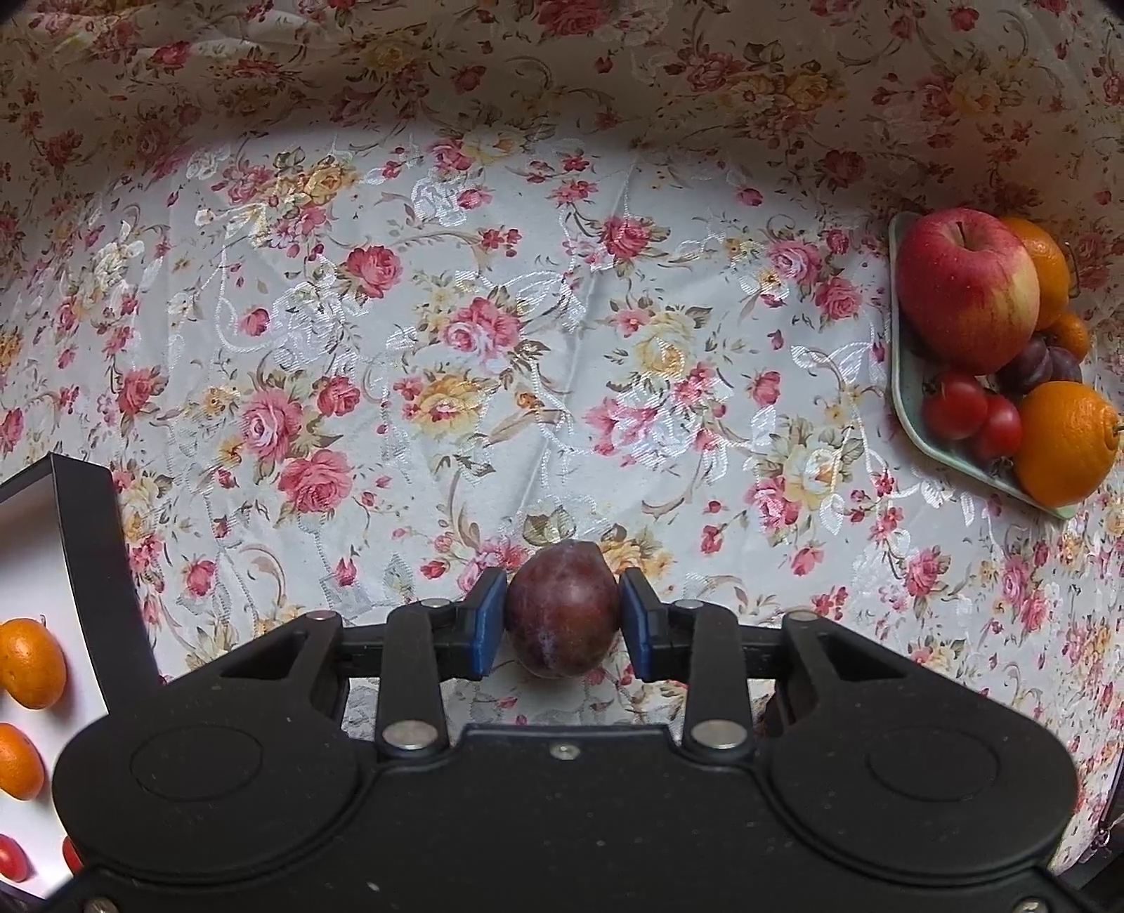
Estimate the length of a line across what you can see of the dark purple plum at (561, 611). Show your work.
True span ~ 3.8 cm
Opposite edges: (561, 541), (561, 676)
Span in pixels = 676 - 541 = 135 px
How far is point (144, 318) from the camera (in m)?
0.17
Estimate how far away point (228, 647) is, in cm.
15.5
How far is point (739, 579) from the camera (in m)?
0.18
